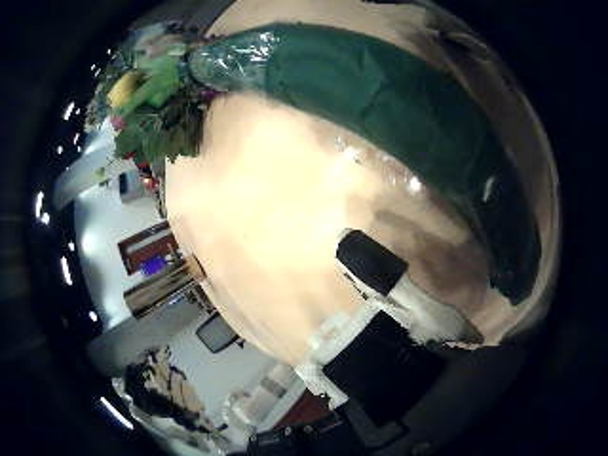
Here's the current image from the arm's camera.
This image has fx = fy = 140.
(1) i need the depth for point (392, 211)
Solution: 7.2 cm
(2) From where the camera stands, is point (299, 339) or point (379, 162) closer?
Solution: point (379, 162)
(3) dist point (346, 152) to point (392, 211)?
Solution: 4.2 cm
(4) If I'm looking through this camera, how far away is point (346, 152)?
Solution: 7.5 cm
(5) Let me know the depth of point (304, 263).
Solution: 12.5 cm
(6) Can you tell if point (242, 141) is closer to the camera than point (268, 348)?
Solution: yes
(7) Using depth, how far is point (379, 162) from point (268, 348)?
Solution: 54.9 cm
